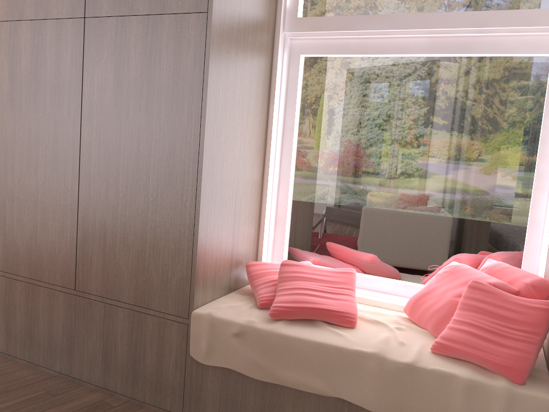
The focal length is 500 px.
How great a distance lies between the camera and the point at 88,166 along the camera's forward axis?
7.88ft

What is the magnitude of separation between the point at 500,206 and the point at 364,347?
3.17 feet

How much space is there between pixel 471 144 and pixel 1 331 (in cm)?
265

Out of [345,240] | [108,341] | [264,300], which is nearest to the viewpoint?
[264,300]

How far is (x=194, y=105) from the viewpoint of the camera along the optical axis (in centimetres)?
212

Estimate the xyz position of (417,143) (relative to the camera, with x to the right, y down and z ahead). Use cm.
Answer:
(70, -31, 245)

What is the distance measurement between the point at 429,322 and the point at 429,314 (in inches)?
1.4

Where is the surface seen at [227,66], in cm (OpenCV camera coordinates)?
(-21, -62, 221)

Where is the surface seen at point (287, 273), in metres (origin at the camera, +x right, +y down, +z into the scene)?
(0.06, 0.32, 2.35)

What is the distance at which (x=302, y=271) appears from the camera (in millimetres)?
2353

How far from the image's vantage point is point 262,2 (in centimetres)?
244

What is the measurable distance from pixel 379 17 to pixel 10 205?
2127 millimetres

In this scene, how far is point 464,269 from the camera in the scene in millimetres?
2194

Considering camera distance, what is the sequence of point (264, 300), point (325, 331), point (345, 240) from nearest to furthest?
1. point (325, 331)
2. point (264, 300)
3. point (345, 240)

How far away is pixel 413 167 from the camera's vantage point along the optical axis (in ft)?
8.08

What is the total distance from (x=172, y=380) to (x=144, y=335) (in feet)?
0.81

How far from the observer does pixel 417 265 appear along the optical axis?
2489 mm

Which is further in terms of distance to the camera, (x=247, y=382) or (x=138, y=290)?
(x=138, y=290)

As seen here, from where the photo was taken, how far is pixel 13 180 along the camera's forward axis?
2.63 m

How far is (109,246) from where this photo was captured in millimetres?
2382

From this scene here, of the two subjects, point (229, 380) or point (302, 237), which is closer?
point (229, 380)

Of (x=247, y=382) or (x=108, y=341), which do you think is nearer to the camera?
(x=247, y=382)

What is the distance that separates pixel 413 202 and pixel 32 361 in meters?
2.16
